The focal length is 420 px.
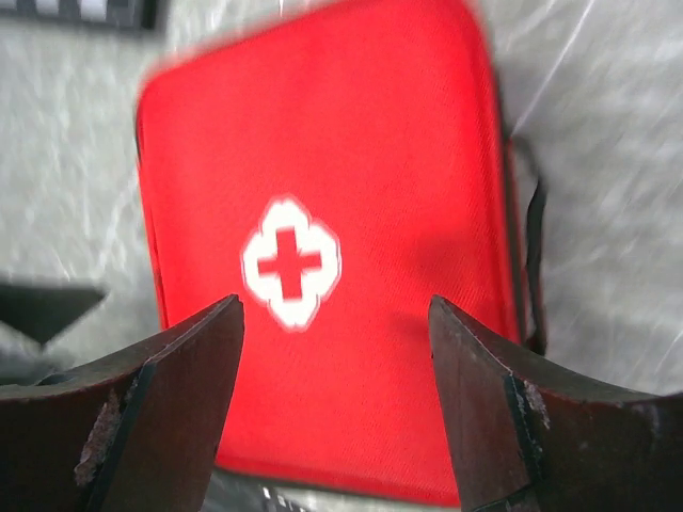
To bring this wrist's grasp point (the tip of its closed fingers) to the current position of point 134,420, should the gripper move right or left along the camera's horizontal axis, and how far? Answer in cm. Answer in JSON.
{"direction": "left", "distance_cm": 3.4}

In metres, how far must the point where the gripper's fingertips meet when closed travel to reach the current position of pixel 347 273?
0.060

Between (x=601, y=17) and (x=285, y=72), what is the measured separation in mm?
182

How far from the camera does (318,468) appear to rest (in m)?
0.226

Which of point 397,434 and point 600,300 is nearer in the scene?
point 397,434

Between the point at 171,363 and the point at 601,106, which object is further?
the point at 601,106

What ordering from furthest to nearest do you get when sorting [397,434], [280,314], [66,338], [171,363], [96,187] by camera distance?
[66,338]
[96,187]
[280,314]
[397,434]
[171,363]

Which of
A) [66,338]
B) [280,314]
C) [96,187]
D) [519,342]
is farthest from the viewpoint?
[66,338]

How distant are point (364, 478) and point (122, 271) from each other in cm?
33.7

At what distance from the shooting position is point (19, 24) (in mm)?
464

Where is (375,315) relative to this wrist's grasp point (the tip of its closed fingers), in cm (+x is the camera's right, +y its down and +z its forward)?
(1.7, 1.1, 5.4)

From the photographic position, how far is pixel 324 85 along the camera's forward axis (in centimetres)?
20.6

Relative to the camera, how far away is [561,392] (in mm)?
66

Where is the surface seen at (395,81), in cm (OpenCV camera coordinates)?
(2.1, -7.8, 19.0)

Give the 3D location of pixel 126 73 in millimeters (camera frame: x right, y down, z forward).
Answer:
(-215, -174, 400)

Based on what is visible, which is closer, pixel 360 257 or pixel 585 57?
pixel 360 257

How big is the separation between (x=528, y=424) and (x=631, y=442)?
0.020 m

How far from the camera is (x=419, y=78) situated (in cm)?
18.5

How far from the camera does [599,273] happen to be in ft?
0.812

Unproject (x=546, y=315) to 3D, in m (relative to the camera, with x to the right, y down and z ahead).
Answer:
(0.123, 0.038, 0.262)

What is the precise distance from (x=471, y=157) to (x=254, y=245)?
0.404 ft

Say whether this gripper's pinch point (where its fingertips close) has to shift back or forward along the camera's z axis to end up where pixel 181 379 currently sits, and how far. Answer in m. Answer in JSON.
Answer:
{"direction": "back", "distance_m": 0.054}

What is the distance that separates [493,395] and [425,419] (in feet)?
0.415

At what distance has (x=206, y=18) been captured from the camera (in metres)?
0.354

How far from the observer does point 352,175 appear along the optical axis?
20.3cm

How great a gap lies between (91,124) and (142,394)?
448 millimetres

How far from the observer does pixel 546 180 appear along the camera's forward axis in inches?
10.04
